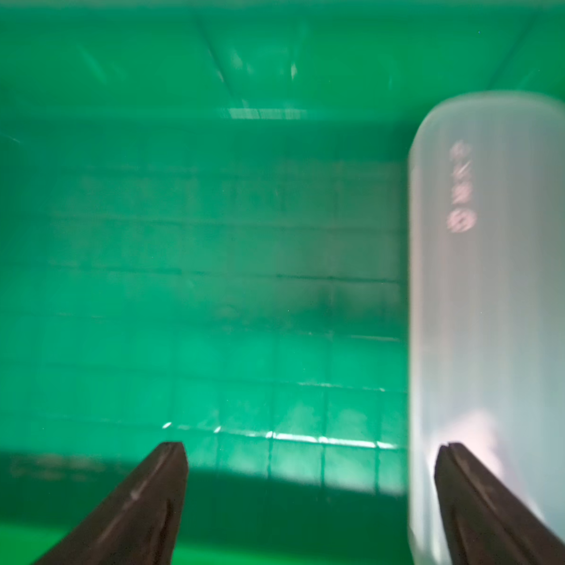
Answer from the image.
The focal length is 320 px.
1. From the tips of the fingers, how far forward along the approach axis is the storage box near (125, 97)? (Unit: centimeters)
~12.5 cm.
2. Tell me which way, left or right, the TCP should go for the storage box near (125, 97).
Left.
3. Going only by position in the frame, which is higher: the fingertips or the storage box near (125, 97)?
The storage box near (125, 97).
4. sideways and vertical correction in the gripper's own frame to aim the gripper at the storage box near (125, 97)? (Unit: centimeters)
10.5 cm left, then 9.5 cm up.
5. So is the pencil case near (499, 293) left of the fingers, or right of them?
Right.
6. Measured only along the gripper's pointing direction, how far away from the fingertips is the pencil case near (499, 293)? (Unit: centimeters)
~6.7 cm.
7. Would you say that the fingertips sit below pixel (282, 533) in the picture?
No.
